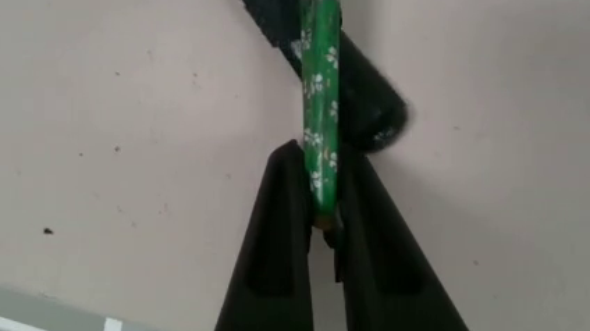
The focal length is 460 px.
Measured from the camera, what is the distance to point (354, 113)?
120 mm

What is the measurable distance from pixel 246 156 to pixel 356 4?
5.3 cm

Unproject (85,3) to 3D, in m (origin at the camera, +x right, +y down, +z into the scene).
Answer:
(-0.064, -0.049, 0.136)

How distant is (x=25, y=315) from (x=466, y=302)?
1.638 ft

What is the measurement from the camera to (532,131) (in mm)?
121

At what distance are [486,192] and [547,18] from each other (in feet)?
0.160

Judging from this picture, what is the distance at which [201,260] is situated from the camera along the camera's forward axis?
0.432ft

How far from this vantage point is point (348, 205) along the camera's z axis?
0.105m

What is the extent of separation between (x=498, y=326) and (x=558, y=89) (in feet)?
0.213

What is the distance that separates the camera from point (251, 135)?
0.427 feet

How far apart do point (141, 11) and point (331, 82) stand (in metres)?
0.066

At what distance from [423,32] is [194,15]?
0.066 m

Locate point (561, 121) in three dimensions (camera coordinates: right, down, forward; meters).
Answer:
(0.070, -0.012, 0.120)

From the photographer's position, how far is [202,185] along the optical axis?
0.132 metres

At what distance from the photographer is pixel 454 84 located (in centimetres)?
12.4

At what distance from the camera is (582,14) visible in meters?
0.120

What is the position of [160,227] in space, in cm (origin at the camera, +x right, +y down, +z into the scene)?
(-4.0, 1.8, 13.3)

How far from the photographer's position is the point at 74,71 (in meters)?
0.137
